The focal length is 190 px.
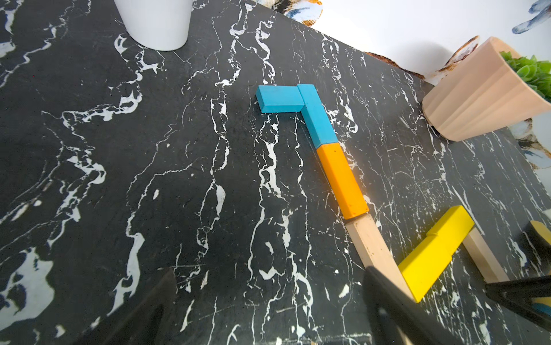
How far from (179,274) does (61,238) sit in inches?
3.29

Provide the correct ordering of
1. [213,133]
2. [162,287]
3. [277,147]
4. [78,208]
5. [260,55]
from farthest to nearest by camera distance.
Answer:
1. [260,55]
2. [277,147]
3. [213,133]
4. [78,208]
5. [162,287]

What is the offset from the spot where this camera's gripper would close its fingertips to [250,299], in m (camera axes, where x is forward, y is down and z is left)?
(0.065, 0.052, 0.016)

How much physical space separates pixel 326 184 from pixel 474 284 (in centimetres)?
23.8

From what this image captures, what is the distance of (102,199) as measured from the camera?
15.2 cm

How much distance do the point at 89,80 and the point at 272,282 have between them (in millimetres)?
247

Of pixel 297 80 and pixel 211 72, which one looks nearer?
pixel 211 72

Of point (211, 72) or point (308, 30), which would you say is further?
point (308, 30)

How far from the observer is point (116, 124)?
17.8 centimetres

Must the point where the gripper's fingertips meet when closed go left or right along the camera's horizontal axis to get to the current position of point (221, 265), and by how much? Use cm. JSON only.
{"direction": "left", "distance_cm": 4.1}

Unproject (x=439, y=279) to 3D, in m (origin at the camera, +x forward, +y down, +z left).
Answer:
(0.237, 0.129, -0.208)

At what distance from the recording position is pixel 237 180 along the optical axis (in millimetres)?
197

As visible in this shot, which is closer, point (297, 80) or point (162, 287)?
point (162, 287)

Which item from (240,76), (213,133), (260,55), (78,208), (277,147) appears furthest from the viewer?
(260,55)

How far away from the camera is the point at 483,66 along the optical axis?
0.945ft

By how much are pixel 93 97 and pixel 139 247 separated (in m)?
0.139

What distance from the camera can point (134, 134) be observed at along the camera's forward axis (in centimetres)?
18.0

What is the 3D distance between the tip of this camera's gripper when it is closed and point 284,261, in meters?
0.093

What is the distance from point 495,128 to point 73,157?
1.857 ft

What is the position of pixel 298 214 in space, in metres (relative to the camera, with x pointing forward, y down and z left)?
(0.206, 0.047, -0.031)

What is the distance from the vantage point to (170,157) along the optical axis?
18.3 centimetres

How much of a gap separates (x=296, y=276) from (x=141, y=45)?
0.938 feet

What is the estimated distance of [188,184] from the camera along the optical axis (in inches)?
7.05

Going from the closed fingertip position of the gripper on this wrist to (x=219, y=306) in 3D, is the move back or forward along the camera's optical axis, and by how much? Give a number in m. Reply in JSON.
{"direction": "forward", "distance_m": 0.056}

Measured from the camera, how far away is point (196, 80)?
0.227m

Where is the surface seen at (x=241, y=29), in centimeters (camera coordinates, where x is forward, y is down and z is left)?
(29.2, -19.5, 4.3)

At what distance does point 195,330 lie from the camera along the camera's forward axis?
14.1 centimetres
